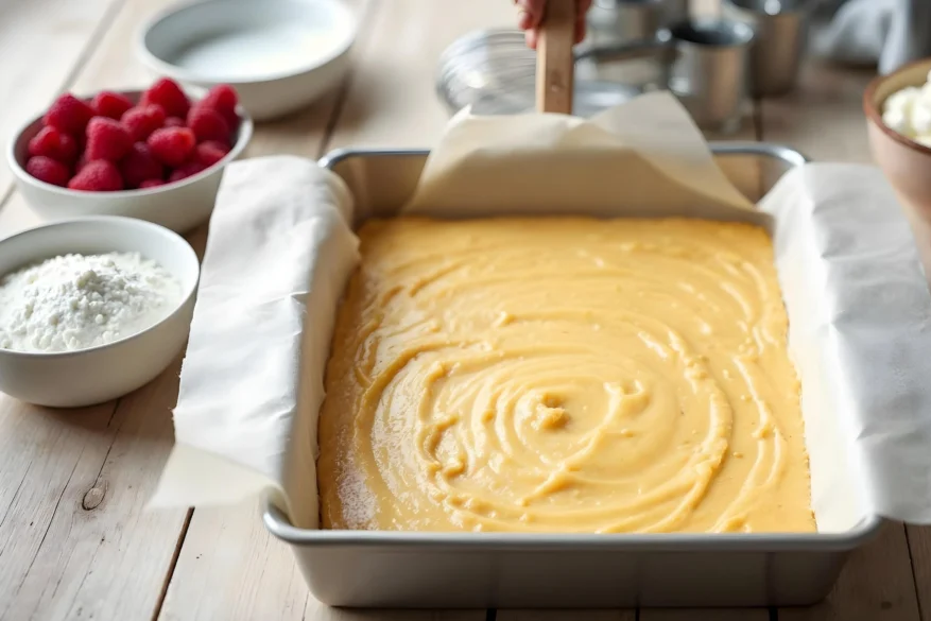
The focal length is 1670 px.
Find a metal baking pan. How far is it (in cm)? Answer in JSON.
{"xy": [563, 556], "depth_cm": 64.2}
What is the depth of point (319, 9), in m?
1.023
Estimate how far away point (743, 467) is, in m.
0.710
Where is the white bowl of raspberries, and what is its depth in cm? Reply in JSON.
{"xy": [132, 154], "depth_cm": 85.4}
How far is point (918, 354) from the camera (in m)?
0.703
